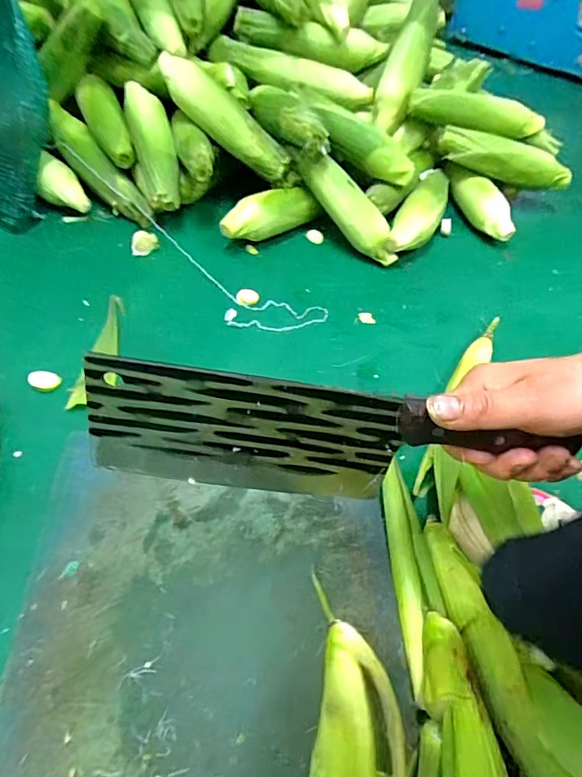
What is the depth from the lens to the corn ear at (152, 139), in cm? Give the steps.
Edges: (138, 83), (159, 212)
Real size across the view ≈ 19.0 cm
Apparent size = sqrt((159 - 138)^2 + (212 - 83)^2) = 131 px
Focal length ≈ 470 px
Distance = focal length * real size / apparent size = 470 * 19.0 / 131 = 68.2 cm
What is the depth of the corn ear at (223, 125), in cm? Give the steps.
Edges: (158, 58), (285, 175)
Real size across the view ≈ 24.7 cm
Apparent size = sqrt((285 - 158)^2 + (175 - 58)^2) = 173 px
Distance = focal length * real size / apparent size = 470 * 24.7 / 173 = 67.1 cm
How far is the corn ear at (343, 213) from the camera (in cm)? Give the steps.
Edges: (301, 153), (390, 264)
Real size across the view ≈ 20.6 cm
Apparent size = sqrt((390 - 301)^2 + (264 - 153)^2) = 142 px
Distance = focal length * real size / apparent size = 470 * 20.6 / 142 = 68.2 cm
